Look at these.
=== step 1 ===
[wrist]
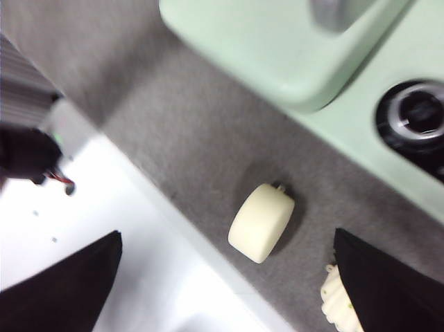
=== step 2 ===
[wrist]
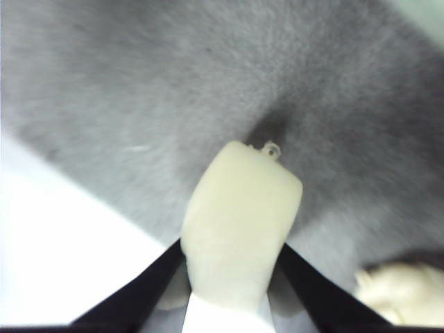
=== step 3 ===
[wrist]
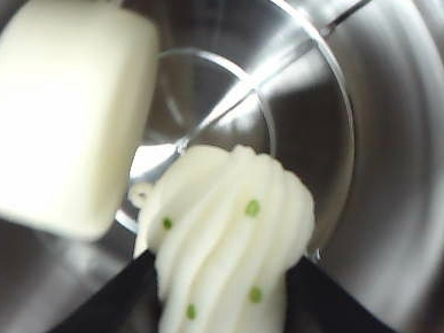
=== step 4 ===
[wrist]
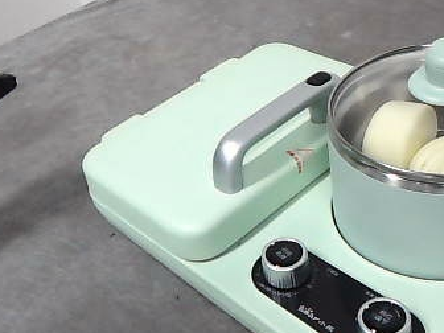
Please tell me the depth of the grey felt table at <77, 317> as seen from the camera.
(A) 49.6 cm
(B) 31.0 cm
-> A
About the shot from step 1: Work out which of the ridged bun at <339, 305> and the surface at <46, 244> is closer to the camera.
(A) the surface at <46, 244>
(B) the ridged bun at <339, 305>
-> B
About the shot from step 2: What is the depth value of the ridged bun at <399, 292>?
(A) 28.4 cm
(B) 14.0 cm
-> B
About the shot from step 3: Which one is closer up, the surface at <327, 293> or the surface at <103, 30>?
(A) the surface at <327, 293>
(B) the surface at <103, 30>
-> A
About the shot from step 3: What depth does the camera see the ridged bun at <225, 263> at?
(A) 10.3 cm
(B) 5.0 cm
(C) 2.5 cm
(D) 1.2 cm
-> A
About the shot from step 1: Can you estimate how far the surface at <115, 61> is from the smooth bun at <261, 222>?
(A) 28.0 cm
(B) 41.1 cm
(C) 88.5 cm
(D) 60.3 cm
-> A
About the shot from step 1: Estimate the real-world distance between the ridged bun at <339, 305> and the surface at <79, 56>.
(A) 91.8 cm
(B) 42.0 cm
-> B
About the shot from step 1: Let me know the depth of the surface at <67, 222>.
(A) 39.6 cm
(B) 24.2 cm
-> A
